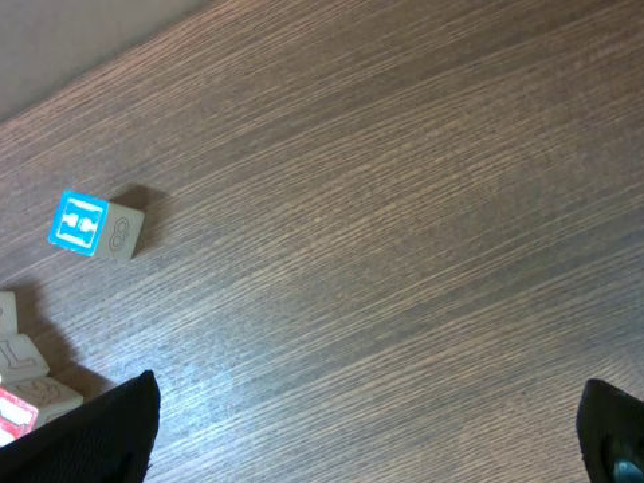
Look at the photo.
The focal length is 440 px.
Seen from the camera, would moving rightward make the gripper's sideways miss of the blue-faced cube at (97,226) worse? yes
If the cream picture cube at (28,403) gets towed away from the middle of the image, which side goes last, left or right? right
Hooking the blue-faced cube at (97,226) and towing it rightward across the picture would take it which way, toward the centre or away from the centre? toward the centre
